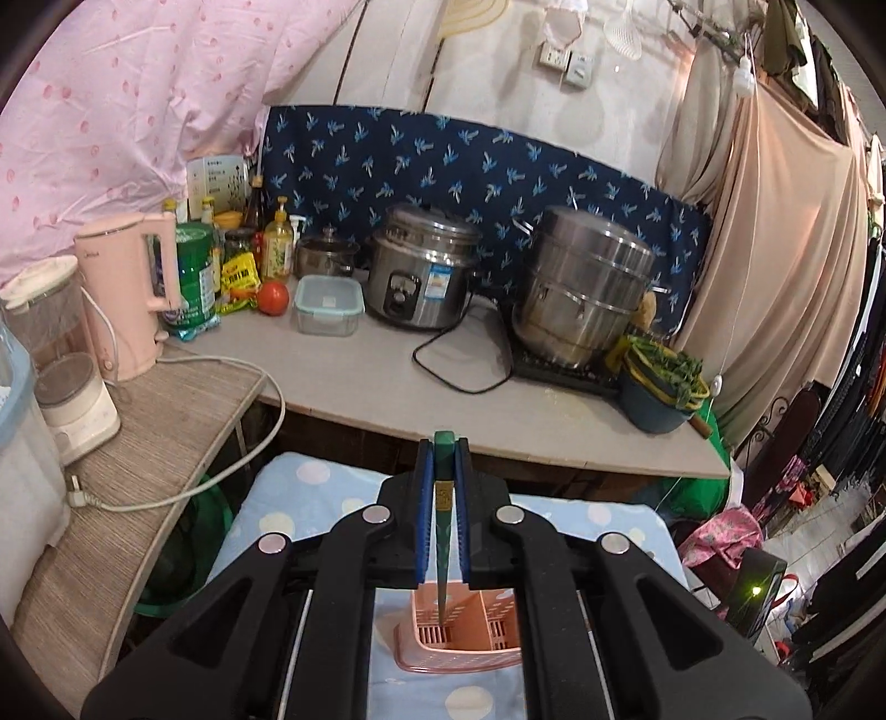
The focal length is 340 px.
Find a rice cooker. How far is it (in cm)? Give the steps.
Pixel: (423, 266)
Opposite edges: (404, 329), (434, 212)
Span in the image = √((434 − 404)² + (329 − 212)²) = 121 px
True span ≈ 26.6 cm
Depth = focal length × true span ÷ span in the image = 340 × 26.6 ÷ 121 = 74.7 cm
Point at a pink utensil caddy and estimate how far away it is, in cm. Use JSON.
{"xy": [471, 636], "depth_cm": 23.4}
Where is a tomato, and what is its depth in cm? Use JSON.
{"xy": [273, 290], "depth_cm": 66.7}
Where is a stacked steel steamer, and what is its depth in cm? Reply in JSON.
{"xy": [582, 288], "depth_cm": 62.3}
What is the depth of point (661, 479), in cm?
80.6
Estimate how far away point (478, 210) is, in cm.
89.3
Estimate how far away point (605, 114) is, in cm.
79.6
